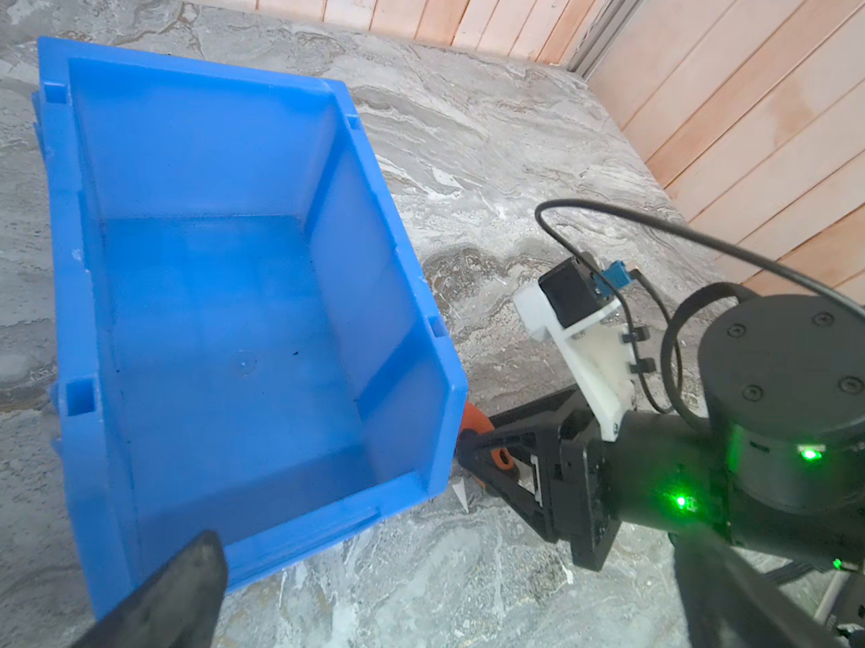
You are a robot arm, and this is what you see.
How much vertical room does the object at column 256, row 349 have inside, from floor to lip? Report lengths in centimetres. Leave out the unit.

10.8

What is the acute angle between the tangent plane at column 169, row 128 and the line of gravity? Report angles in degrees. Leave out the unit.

0

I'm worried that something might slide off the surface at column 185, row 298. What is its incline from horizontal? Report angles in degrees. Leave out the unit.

1

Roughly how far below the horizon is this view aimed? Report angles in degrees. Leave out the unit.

52

